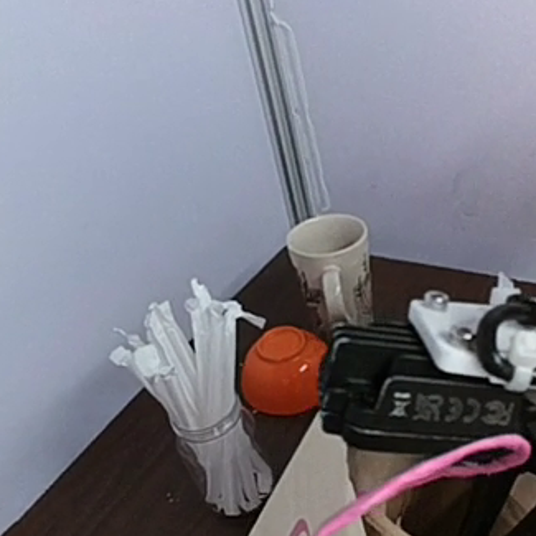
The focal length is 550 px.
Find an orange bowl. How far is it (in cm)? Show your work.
Position in the image: (281, 373)
Edges: (277, 414), (288, 327)
Size in pixels = √((288 − 277)² + (414 − 327)²) = 88 px
Actual size ≈ 9.8 cm
Depth = focal length × actual size ÷ size in pixels = 550 × 9.8 ÷ 88 = 61.2 cm
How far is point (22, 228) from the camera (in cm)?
52.0
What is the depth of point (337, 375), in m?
0.134
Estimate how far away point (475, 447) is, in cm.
12.5
